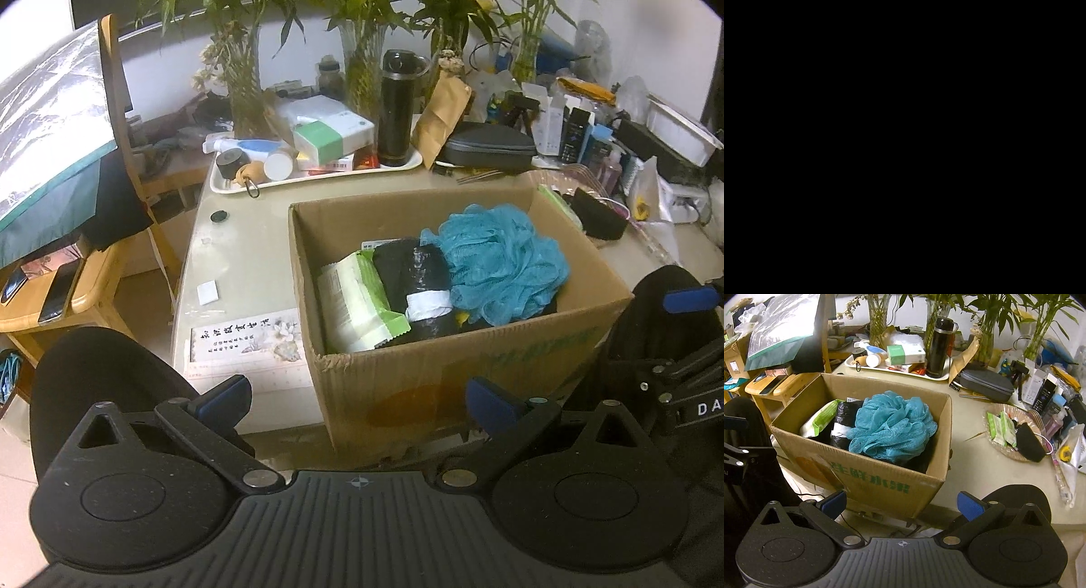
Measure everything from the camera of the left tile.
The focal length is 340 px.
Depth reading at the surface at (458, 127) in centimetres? Around 61 centimetres
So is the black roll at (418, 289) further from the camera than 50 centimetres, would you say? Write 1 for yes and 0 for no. 0
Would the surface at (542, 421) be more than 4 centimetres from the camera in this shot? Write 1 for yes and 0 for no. 1
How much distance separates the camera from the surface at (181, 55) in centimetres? Around 83 centimetres
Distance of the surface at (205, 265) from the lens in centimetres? Around 47 centimetres
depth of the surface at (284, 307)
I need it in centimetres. Around 42 centimetres
